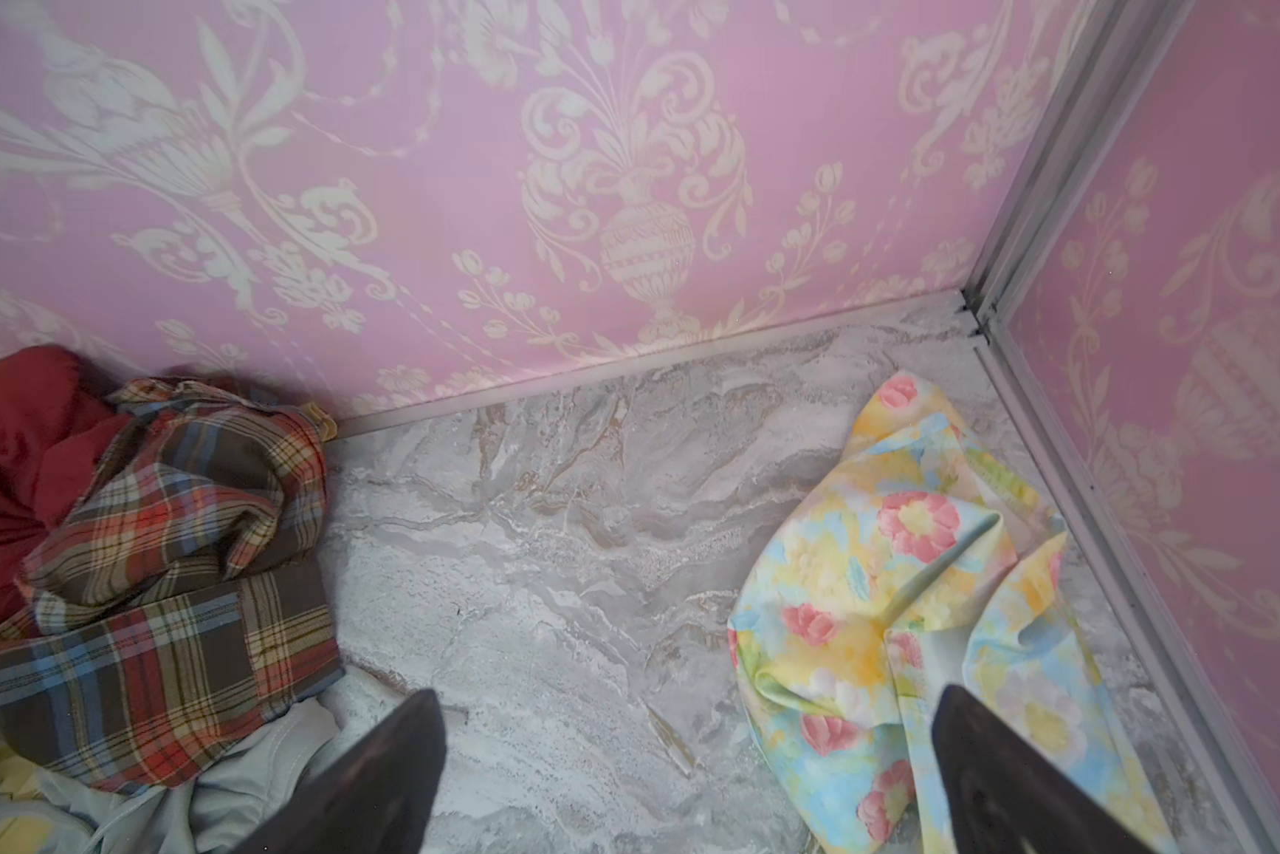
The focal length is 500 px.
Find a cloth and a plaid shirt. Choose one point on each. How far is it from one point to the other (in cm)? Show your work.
Cloth: pixel (899, 595), depth ≈ 31.5 cm
Plaid shirt: pixel (171, 635), depth ≈ 35.7 cm
Difference in the image plane ≈ 50.7 cm
Depth difference = 35.7 − 31.5 = 4.2 cm
Total distance = √(difference in the image plane² + depth difference²) = √(50.7² + 4.2²) = 50.9 cm
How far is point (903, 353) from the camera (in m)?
0.466
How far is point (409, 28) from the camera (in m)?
0.276
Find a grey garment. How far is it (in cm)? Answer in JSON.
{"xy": [122, 841], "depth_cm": 33.3}
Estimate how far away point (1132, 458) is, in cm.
38.8
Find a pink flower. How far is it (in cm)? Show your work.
Pixel: (919, 518)
Edges: (910, 555), (925, 492)
Size in the image = √((925 − 910)² + (555 − 492)²) = 65 px
Real size ≈ 3.7 cm
Depth = focal length × real size ÷ size in the image = 500 × 3.7 ÷ 65 = 28.5 cm
